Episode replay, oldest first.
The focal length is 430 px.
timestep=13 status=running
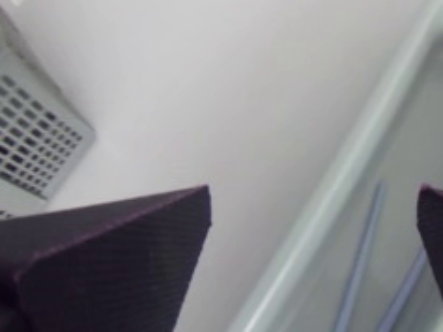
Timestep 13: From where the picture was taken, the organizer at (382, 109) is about 20.1 cm away.
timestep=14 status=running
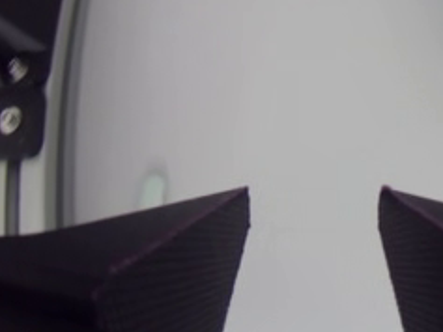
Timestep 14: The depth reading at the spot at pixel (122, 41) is 26.9 cm.
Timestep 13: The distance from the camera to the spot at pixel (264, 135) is 27.3 cm.
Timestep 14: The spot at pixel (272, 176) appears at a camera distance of 23.3 cm.
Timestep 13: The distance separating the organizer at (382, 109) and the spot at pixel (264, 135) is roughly 8.9 cm.
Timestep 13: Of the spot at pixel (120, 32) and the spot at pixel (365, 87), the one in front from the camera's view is the spot at pixel (365, 87).
